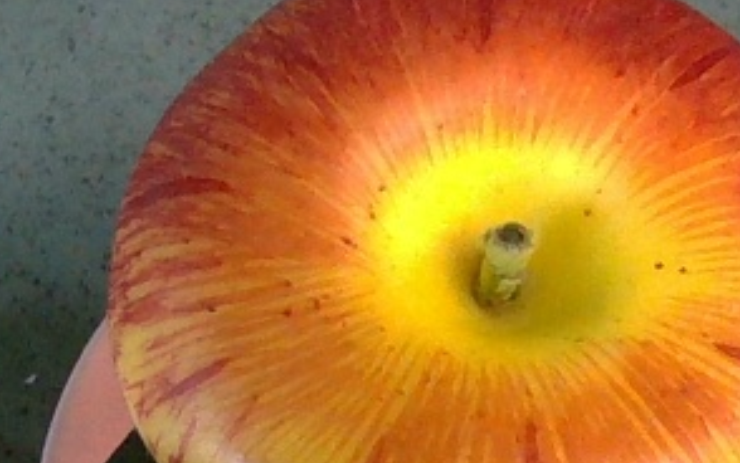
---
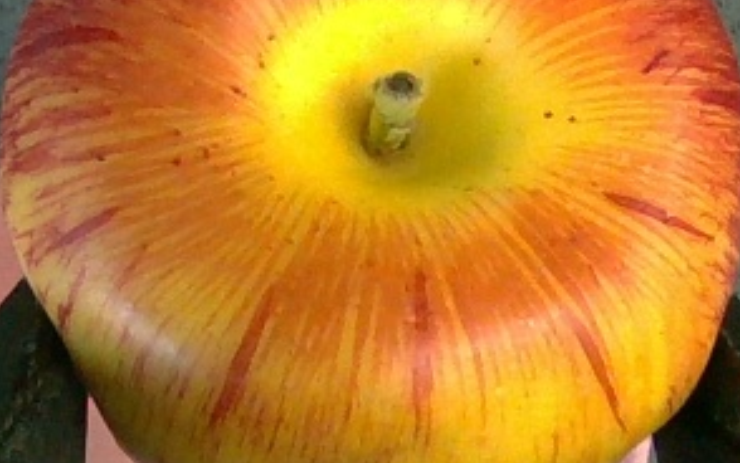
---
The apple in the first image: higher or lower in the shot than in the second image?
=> lower
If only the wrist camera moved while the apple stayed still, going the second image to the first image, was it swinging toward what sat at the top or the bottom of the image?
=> the top
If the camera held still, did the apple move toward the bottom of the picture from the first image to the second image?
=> no
